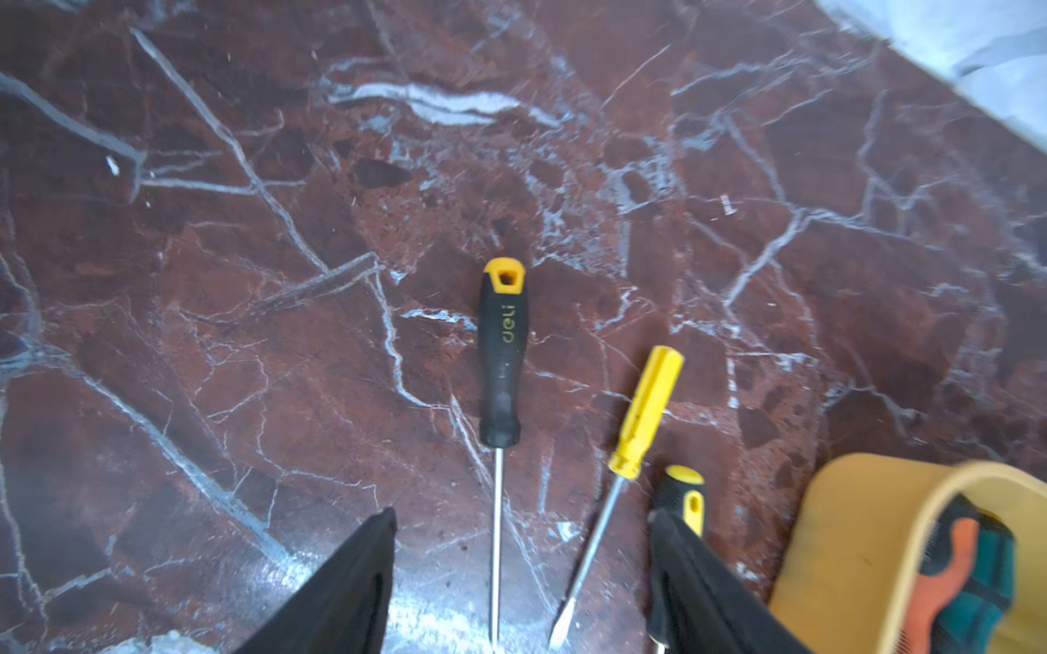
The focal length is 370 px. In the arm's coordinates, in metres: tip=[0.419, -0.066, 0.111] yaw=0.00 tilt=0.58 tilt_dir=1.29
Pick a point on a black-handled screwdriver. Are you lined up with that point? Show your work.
Black-handled screwdriver: pixel (502, 368)
Where the gripper would land: (487, 449)
Offset right in the image ≈ 0.006 m
Offset up in the image ≈ 0.038 m
Image right, in the arm's axes = (cos(yaw), sin(yaw)) = (cos(0.00), sin(0.00)) = (1.000, 0.000)
Image up, in the arm's axes = (-sin(yaw), cos(yaw)) = (0.000, 1.000)
Move = offset right × image right + offset up × image up = 0.006 × (1.000, 0.000) + 0.038 × (0.000, 1.000) = (0.006, 0.038) m
Target = tip + move = (0.419, -0.066) + (0.006, 0.038) = (0.425, -0.028) m
Distance to move = √(0.006² + 0.038²) = 0.038 m
Lined up (within 0.02 m)? 0.038 ≥ 0.02, so no
